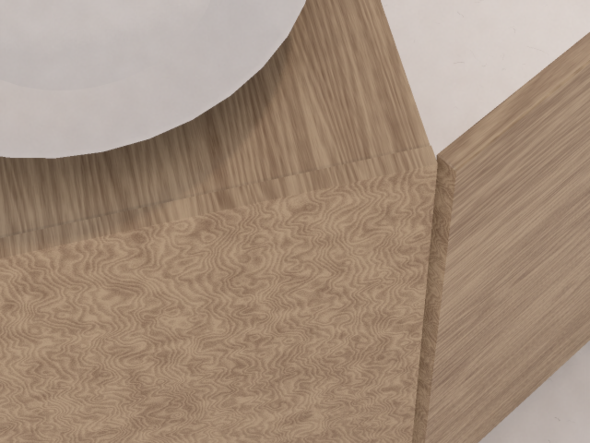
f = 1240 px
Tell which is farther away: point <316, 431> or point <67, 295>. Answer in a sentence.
Point <316, 431>, it's more distant.
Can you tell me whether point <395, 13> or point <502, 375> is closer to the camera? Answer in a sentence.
The nearer one is point <502, 375>.
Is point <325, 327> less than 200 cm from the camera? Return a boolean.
true
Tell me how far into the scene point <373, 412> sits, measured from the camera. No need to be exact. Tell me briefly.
89 cm, roughly.
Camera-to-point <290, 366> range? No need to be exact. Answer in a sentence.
That's 79 cm.
